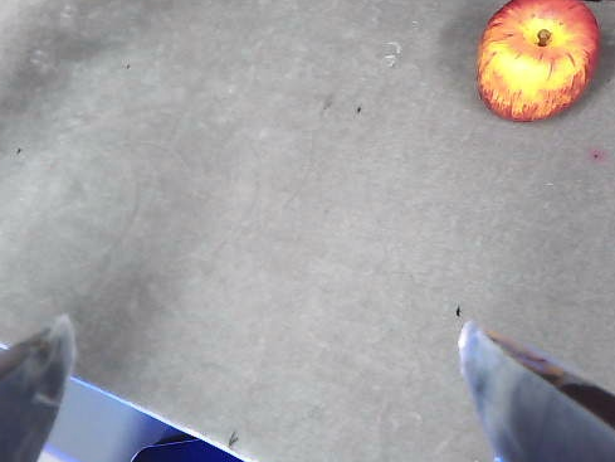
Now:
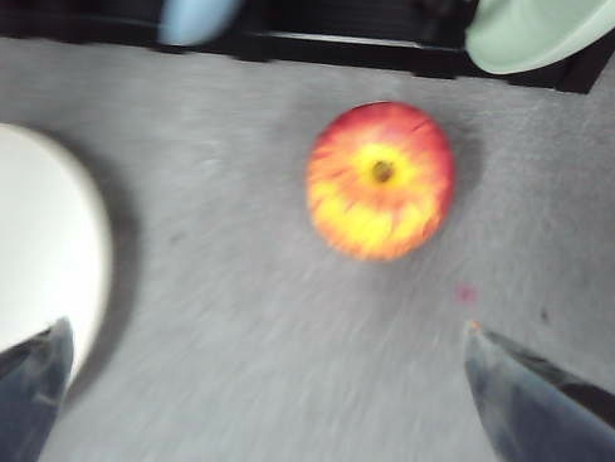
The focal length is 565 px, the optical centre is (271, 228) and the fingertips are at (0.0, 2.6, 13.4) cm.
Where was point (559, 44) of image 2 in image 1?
out of view
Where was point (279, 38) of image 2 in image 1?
out of view
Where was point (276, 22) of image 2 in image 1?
out of view
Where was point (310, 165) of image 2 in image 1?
[486, 33]
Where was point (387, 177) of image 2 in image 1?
[548, 40]
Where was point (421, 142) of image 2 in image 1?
[576, 16]
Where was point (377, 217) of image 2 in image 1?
[539, 64]
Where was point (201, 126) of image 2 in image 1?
[384, 31]
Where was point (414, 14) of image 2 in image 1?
out of view
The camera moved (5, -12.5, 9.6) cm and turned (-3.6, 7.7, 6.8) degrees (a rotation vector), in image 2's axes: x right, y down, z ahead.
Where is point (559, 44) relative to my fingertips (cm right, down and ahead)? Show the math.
In image 1: out of view, so can't triangulate
Depth by eye: about 21.7 cm
Right of the camera: about 10.9 cm
Down from the camera: about -7.0 cm
Offset = (right, down, depth) - fingertips = (10.9, -7.0, 21.7) - (0.0, 2.6, 13.4) = (10.9, -9.6, 8.3) cm
Would the fingertips close on that exact spot? no
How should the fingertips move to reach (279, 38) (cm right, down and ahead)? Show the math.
In image 1: out of view, so can't triangulate
Depth by eye: about 32.7 cm
Right of the camera = (x - centre x) * depth / focal length = (279 - 271) * 32.7 / 565 = 0.5 cm
Down from the camera = (y - centre y) * depth / focal length = (38 - 228) * 32.7 / 565 = -11.0 cm
Offset = (right, down, depth) - fingertips = (0.5, -11.0, 32.7) - (0.0, 2.6, 13.4) = (0.5, -13.6, 19.3) cm
Would the fingertips close on that exact spot? no
